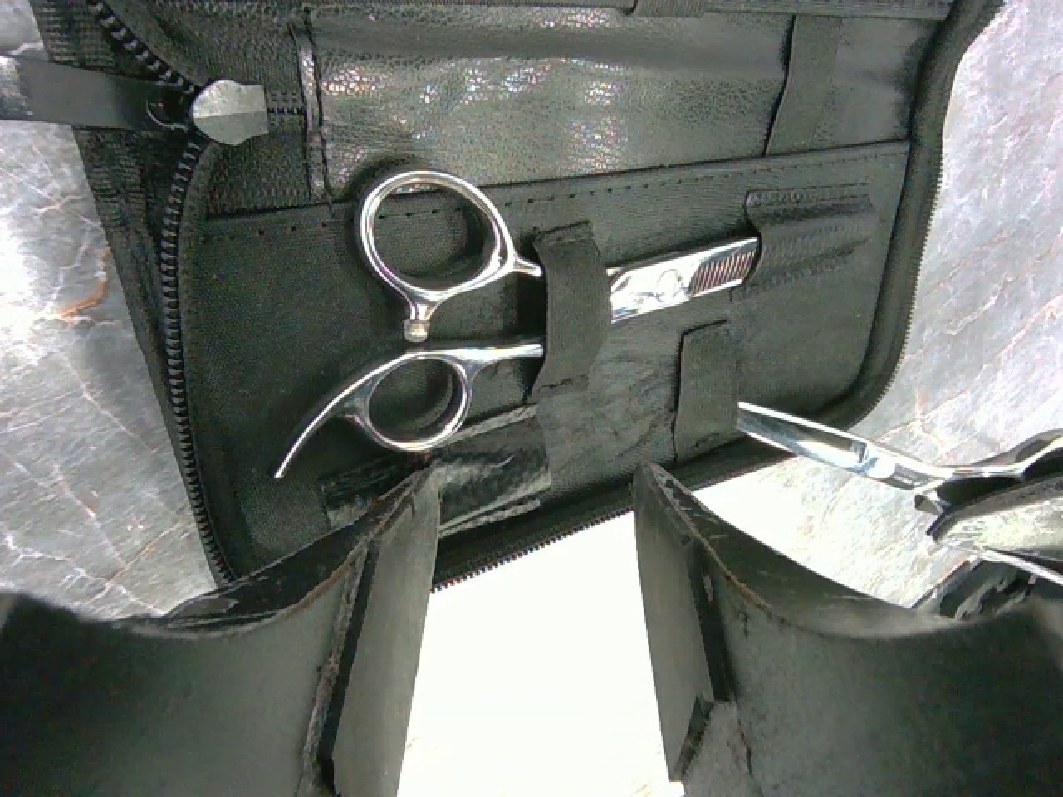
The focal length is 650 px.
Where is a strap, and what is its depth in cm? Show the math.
Location: (577, 283)
Edge pixels: (570, 389), (572, 227)
Span in pixels = √((572 - 570)² + (389 - 227)²) = 162 px
True span ≈ 3.9 cm
Depth = focal length · true span / span in pixels = 650 · 3.9 / 162 = 15.6 cm
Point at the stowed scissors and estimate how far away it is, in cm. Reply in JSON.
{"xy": [658, 283], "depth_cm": 16.0}
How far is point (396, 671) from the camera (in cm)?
10.8
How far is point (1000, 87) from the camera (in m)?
0.226
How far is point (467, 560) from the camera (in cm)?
16.0
